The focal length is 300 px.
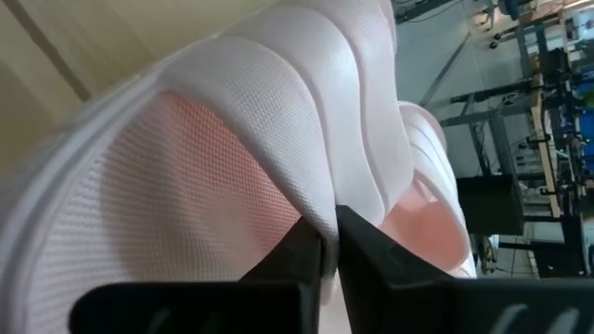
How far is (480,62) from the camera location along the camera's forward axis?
3.900 m

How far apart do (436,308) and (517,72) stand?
4.526 metres

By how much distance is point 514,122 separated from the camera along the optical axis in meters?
2.856

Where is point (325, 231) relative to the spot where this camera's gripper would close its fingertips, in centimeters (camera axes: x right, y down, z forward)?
(-0.4, 0.0, -2.3)

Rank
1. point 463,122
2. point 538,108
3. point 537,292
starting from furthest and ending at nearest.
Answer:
1. point 463,122
2. point 538,108
3. point 537,292

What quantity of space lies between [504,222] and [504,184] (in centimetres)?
38.0

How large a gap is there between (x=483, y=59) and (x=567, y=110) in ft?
4.875

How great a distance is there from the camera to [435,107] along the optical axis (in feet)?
10.013

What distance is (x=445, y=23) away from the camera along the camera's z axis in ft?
11.291

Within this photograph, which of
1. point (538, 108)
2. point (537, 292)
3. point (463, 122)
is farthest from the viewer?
point (463, 122)

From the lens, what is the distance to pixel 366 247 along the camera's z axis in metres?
0.073

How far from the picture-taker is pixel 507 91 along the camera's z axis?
9.990 feet

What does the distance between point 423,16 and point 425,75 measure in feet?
2.064

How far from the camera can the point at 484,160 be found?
3.049 meters

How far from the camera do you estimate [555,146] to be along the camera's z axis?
2.779 meters

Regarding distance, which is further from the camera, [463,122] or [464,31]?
[464,31]

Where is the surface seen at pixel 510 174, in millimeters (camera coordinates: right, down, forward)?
(2062, 77, 2954)

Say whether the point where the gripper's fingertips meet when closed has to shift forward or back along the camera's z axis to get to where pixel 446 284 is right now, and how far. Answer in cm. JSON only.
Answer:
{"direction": "back", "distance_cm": 7.2}

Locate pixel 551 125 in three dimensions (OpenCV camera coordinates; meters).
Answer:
(2.321, -0.387, 2.762)

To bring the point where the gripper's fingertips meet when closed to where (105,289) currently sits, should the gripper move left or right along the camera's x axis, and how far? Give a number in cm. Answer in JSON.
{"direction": "left", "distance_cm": 3.4}

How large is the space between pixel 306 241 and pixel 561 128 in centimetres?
357.0

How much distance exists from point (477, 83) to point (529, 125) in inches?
52.48

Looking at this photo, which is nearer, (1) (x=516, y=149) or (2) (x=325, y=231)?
(2) (x=325, y=231)

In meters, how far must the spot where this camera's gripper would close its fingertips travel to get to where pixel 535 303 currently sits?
0.076

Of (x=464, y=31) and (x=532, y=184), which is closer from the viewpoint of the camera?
(x=532, y=184)

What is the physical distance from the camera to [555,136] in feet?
9.077

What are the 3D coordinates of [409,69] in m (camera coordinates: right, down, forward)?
(0.965, -0.883, 2.689)
